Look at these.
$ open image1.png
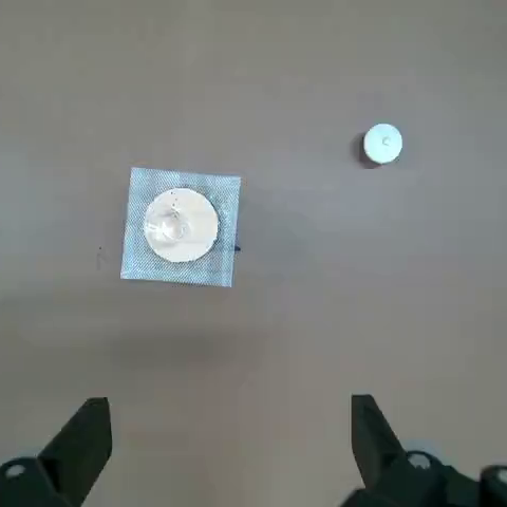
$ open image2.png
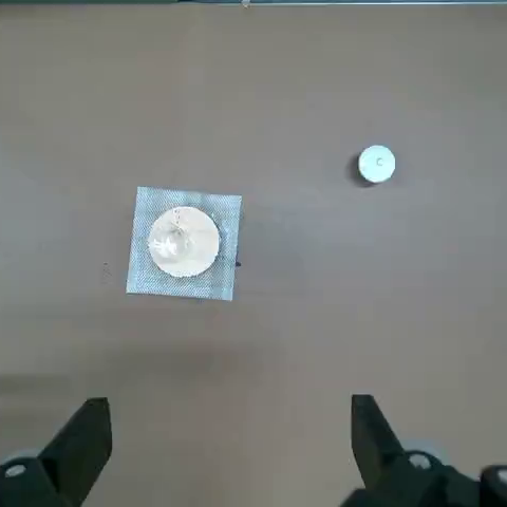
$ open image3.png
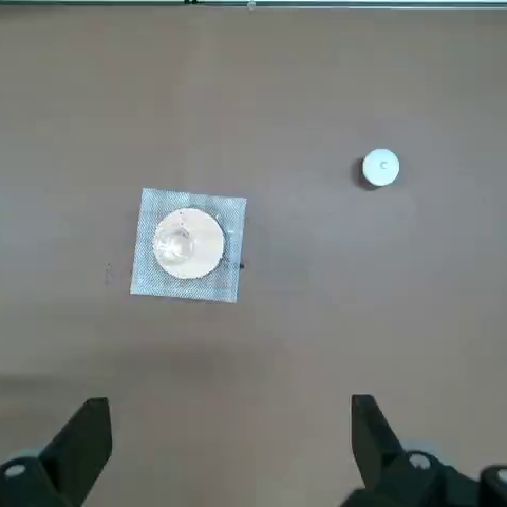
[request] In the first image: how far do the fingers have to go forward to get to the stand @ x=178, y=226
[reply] 304 mm
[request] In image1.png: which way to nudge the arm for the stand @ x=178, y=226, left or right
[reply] Left
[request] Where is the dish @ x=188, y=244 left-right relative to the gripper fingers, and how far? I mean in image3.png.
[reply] Left: 73 mm
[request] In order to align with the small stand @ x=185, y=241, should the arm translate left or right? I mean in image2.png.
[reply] Left
